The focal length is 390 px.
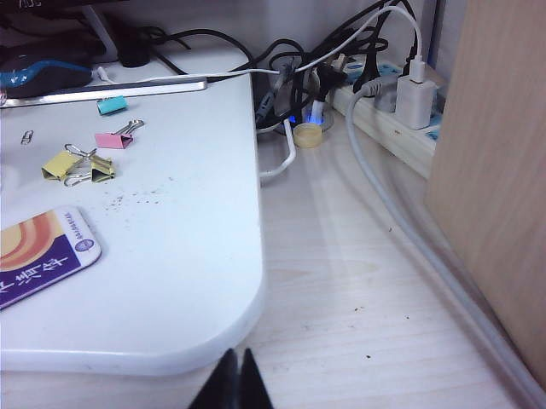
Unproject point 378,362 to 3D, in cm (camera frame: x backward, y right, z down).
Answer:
(-23.0, 5.9, 9.4)

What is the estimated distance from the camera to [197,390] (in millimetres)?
224

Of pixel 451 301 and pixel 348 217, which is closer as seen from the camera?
pixel 451 301

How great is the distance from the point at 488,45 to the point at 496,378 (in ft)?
0.623

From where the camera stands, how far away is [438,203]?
1.007ft

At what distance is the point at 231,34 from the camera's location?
544 mm

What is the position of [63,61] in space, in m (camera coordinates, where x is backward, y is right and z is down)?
(-0.442, -0.243, -0.161)

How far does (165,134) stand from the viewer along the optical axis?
1.145 ft

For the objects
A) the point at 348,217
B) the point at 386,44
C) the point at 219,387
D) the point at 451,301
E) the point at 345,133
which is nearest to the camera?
the point at 219,387

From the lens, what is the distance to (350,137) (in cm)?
38.1

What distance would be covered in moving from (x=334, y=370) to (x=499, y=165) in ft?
0.501

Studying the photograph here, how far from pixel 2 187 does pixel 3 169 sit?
0.029m

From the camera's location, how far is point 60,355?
182 mm

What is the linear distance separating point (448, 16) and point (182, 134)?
0.381m

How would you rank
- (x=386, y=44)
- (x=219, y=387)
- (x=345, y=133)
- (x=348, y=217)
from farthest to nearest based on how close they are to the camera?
1. (x=386, y=44)
2. (x=345, y=133)
3. (x=348, y=217)
4. (x=219, y=387)

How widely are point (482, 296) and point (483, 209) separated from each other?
60 mm

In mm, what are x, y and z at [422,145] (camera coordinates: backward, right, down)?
(-352, 131, -52)

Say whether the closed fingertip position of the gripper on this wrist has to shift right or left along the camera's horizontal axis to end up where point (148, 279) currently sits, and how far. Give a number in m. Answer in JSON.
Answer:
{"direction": "left", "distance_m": 0.062}

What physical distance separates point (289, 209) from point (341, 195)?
5.1cm

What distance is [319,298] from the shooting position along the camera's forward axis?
0.269 meters

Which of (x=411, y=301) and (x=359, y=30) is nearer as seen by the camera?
(x=411, y=301)

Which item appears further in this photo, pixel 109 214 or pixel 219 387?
pixel 109 214

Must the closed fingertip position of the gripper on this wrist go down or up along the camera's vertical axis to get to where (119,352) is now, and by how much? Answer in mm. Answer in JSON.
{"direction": "down", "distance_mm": 32}

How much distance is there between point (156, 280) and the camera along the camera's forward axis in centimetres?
21.3

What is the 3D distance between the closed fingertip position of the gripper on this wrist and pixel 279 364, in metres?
0.151

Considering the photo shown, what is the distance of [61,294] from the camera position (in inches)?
8.26

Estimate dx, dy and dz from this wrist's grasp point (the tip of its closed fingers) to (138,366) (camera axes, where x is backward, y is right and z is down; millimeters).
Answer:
(-85, -55, 39)
